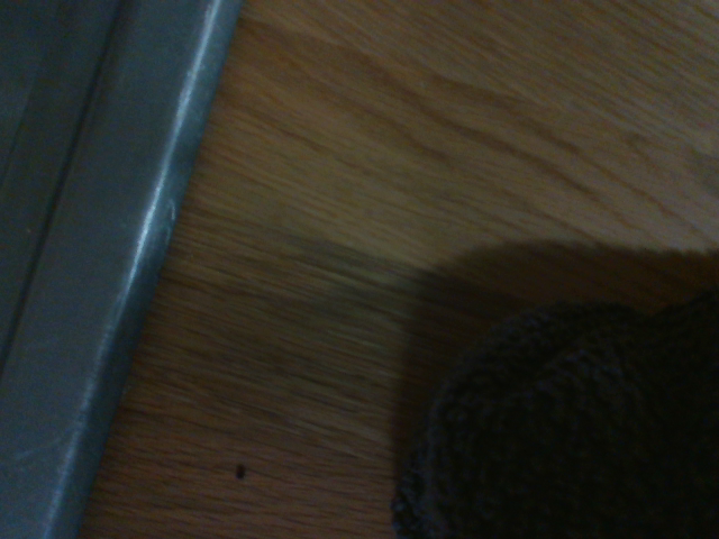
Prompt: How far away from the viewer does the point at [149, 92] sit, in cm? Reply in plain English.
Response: 16.1 centimetres, roughly.

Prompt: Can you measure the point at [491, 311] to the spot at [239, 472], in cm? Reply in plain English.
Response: 7.4 centimetres or so.

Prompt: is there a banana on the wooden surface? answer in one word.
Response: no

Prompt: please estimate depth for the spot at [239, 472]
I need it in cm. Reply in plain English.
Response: Close to 16.8 centimetres.

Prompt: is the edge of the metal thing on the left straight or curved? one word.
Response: straight

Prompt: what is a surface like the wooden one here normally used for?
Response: it's normally used for putting things on or walking on.

